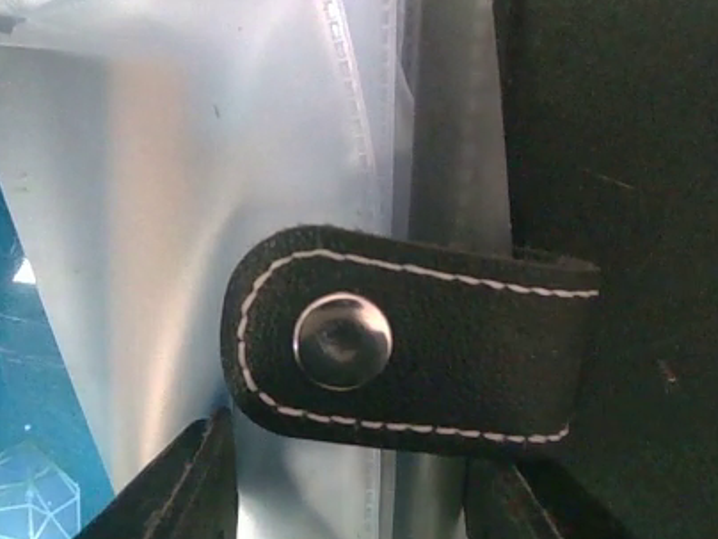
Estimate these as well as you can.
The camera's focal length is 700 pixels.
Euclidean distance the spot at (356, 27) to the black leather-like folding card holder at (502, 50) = 2 centimeters
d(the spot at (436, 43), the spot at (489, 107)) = 1 centimeter
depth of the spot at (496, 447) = 7 centimeters
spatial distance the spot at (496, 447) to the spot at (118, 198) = 5 centimeters
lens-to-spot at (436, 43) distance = 8 centimeters
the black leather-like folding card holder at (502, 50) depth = 9 centimeters
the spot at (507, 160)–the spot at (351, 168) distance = 2 centimeters
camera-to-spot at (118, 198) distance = 9 centimeters
